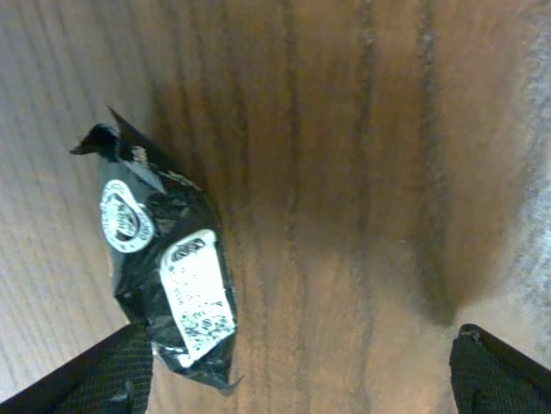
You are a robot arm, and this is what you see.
Q: i need the depth for the spot at [184, 58]
No need to be exact.
A: 0.09 m
Q: Of the spot at [467, 50] and the spot at [239, 166], which lies nearer to the camera?
A: the spot at [467, 50]
Q: Depth to the spot at [466, 106], please. No need to be exact.
A: 0.07 m
Q: Estimate depth: the spot at [522, 108]. No need to be exact.
A: 0.07 m
Q: Is the spot at [445, 15] nearer than 0.035 m to the camera or not?
A: no
Q: Measure how far the spot at [401, 247] and the spot at [184, 58] are from each other. No need to be exact.
A: 0.06 m
Q: Using depth, how far is the spot at [239, 166] from the spot at [445, 15]? No need to be exact.
A: 0.05 m
